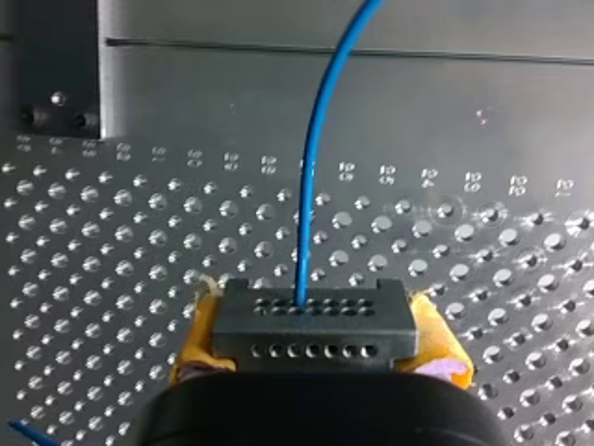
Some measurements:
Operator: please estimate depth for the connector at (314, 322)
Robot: 11.2 cm
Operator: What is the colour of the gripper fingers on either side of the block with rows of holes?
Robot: The gripper fingers are yellow-orange.
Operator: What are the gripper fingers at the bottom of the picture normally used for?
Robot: They are normally used for grasping and holding objects.
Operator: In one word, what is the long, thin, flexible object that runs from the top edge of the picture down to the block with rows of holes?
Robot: Wire
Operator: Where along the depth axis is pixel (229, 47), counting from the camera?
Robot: 27.7 cm
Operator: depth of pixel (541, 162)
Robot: 25.5 cm
